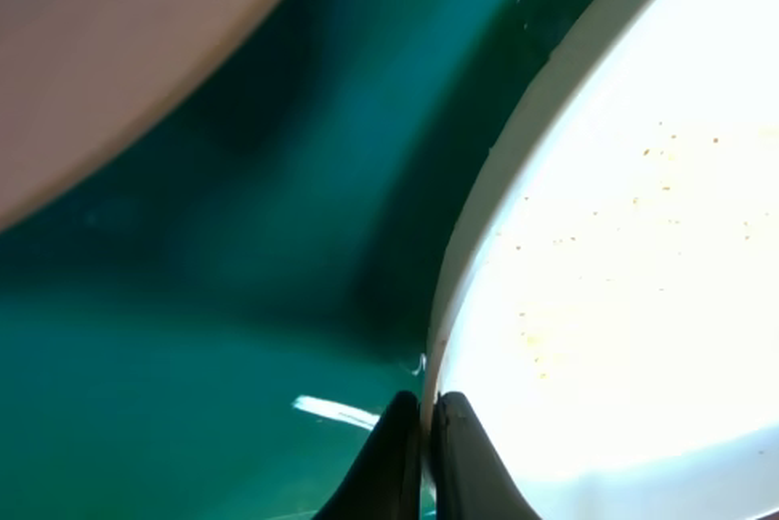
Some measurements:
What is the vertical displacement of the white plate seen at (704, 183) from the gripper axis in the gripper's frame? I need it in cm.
3.9cm up

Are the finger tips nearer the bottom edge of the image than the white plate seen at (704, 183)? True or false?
true

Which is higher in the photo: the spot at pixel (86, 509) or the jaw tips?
the jaw tips

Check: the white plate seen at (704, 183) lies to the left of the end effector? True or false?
false

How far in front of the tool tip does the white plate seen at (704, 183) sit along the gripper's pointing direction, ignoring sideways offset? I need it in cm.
1.6cm

